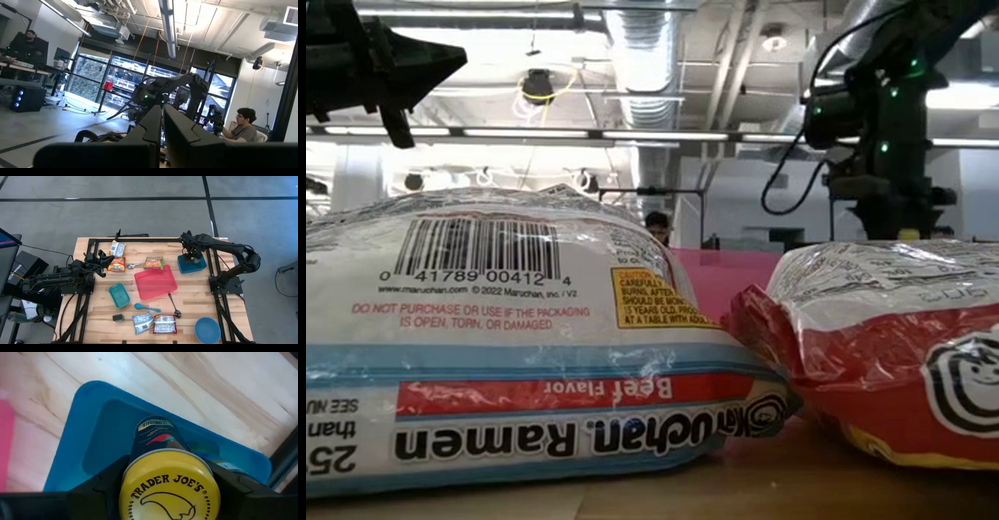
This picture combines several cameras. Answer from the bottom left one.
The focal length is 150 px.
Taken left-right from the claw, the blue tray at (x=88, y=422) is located 8 cm left.
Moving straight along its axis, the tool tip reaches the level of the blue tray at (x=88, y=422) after 8 cm.
